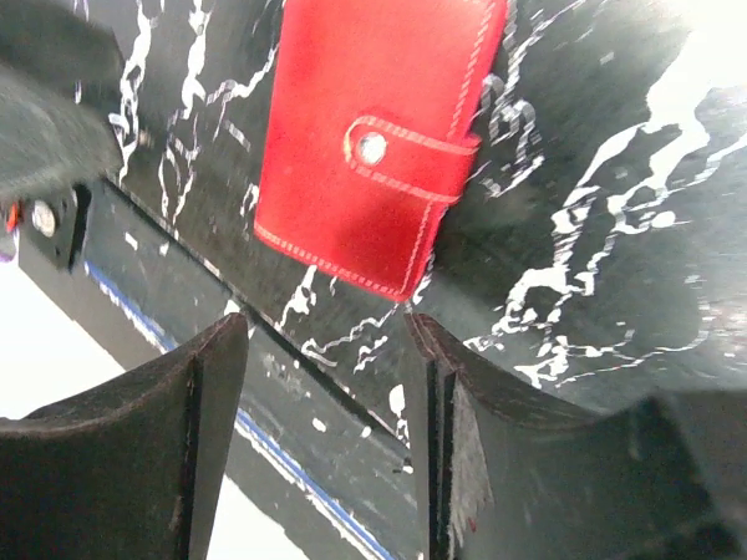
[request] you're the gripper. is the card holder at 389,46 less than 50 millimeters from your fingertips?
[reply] no
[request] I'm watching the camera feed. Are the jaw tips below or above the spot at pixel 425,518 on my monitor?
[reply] above
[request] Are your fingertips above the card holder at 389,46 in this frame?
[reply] no
